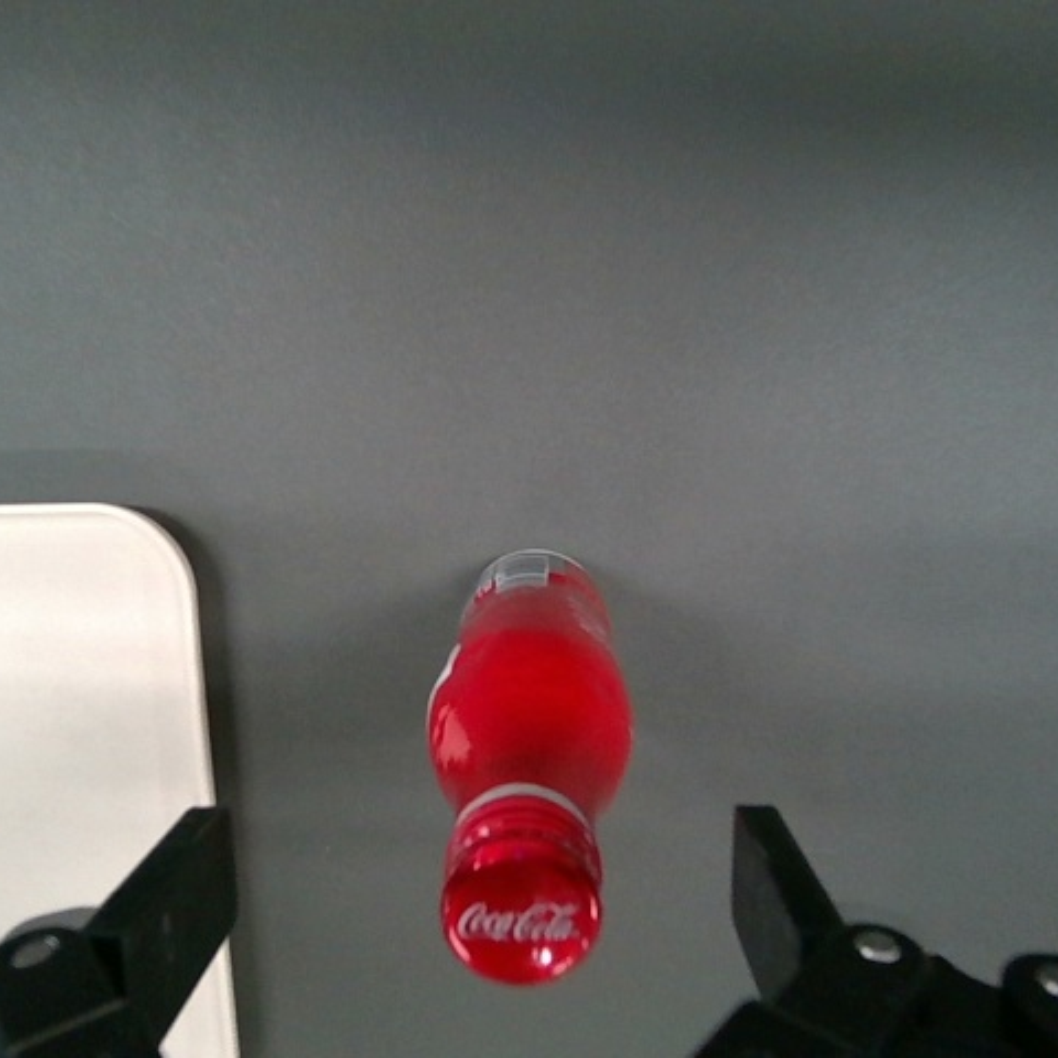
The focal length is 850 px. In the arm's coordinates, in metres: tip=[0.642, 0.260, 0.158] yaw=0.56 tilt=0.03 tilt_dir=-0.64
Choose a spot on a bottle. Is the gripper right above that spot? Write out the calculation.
Bottle: at (530, 752)
Spot straight below the gripper: (474, 822)
Error right in the picture ≈ 0.010 m
Error up in the picture ≈ 0.002 m
Picture right, in the arm's axes = (cos(yaw), sin(yaw)) = (cos(0.56), sin(0.56)) = (0.847, 0.531)
Picture up, in the arm's axes = (-sin(yaw), cos(yaw)) = (-0.531, 0.847)
Move = error right × picture right + error up × picture up = 0.010 × (0.847, 0.531) + 0.002 × (-0.531, 0.847) = (0.007, 0.007) m
New position = tip + move = (0.642, 0.260) + (0.007, 0.007) = (0.649, 0.267) m
Length of the move = √(0.007² + 0.007²) = 0.010 m
Lined up (within 0.02 m)? 0.010 < 0.02, so yes
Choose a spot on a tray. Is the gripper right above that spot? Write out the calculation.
Tray: at (3, 752)
Spot straight below the gripper: (474, 822)
Error right in the picture ≈ -0.188 m
Error up in the picture ≈ -0.051 m, after correcting for the viewing angle (in raw pixels, the point is above the landing spot)
Picture right, in the arm's axes = (cos(yaw), sin(yaw)) = (cos(0.56), sin(0.56)) = (0.847, 0.531)
Picture up, in the arm's axes = (-sin(yaw), cos(yaw)) = (-0.531, 0.847)
Move = error right × picture right + error up × picture up = -0.188 × (0.847, 0.531) + (-0.051) × (-0.531, 0.847) = (-0.132, -0.143) m
New position = tip + move = (0.642, 0.260) + (-0.132, -0.143) = (0.510, 0.117) m
Length of the move = √((-0.132)² + (-0.143)²) = 0.195 m
Lined up (within 0.02 m)? 0.195 ≥ 0.02, so no
